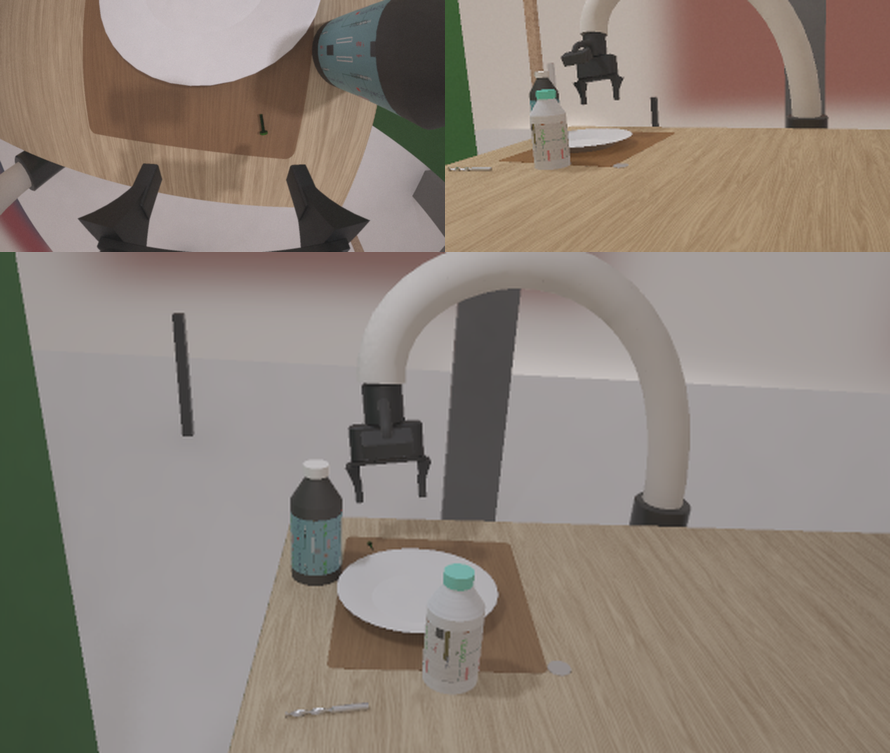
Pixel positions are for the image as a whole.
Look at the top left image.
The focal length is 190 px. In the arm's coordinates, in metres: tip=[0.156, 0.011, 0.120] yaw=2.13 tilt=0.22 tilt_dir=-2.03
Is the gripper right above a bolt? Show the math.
Bolt: at (263, 130)
Going straight down, the gripper lands at: (233, 128)
Error right in the image: about 0.027 m
Error up in the image: about 0.001 m
Image right, in the arm's axes = (cos(yaw), sin(yaw)) = (cos(2.13), sin(2.13)) = (-0.531, 0.848)
Image up, in the arm's axes = (-sin(yaw), cos(yaw)) = (-0.848, -0.531)
Move = error right * image right + error up * image up = 0.027 * (-0.531, 0.848) + 0.001 * (-0.848, -0.531) = (-0.015, 0.022) m
Target = tip + move = (0.156, 0.011) + (-0.015, 0.022) = (0.141, 0.033) m
Length of the move = sqrt((-0.015)^2 + 0.022^2) = 0.027 m
Lined up (within 0.02 m)? 0.027 >= 0.02, so no
